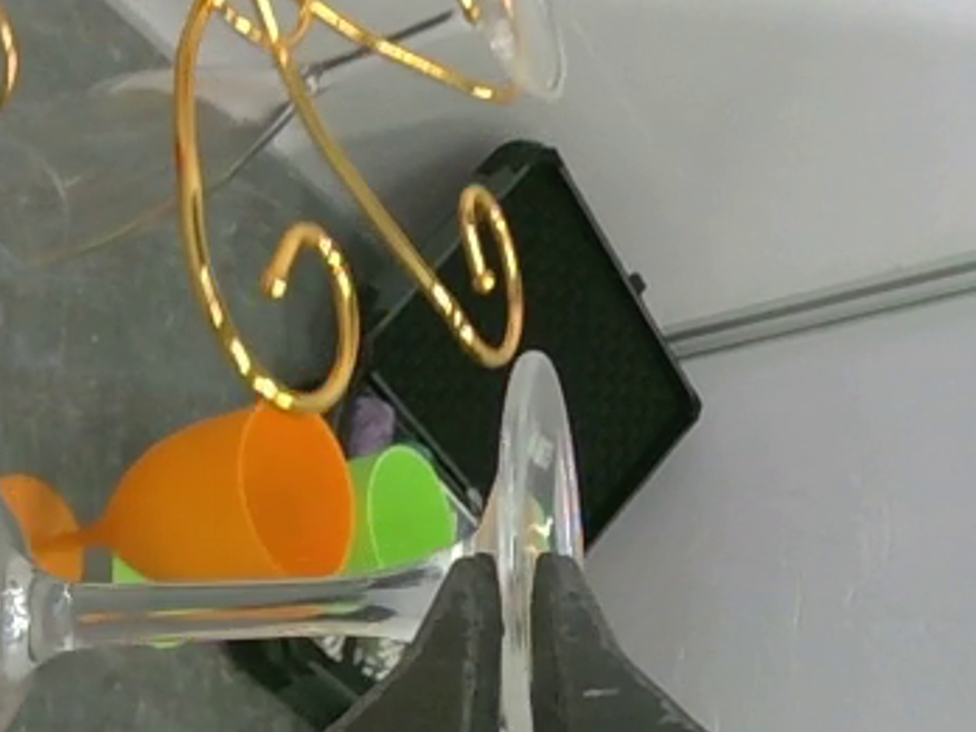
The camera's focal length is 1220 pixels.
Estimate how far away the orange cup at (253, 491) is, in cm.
53.1
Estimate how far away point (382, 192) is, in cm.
96.3
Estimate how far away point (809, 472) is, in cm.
106.1
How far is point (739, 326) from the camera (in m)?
1.129
